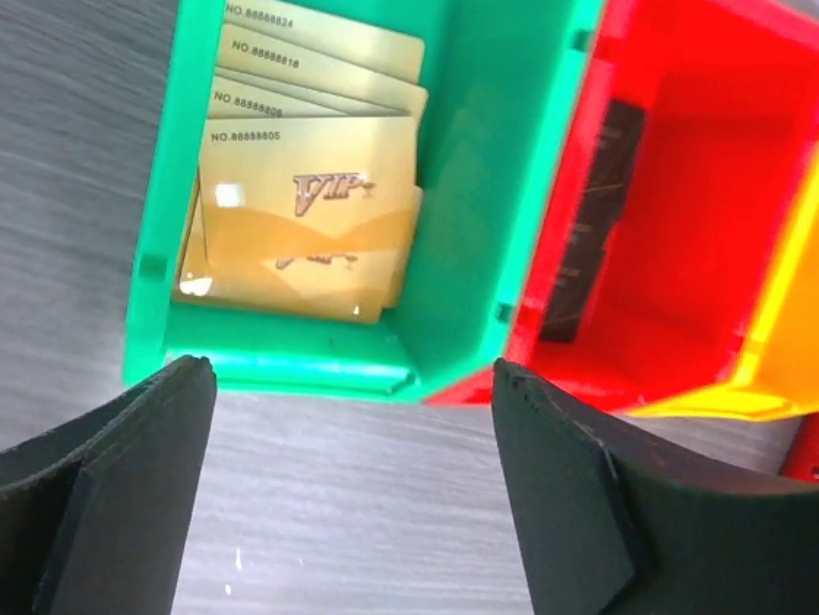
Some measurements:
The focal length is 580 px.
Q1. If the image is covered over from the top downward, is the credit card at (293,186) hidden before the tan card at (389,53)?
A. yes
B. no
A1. B

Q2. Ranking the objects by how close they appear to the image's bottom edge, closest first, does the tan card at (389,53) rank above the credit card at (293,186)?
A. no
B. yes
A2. A

